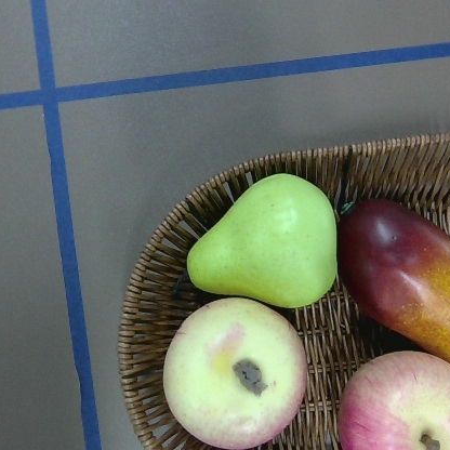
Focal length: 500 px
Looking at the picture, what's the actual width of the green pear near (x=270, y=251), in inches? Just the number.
2.8
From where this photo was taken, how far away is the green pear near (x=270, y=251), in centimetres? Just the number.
26.3
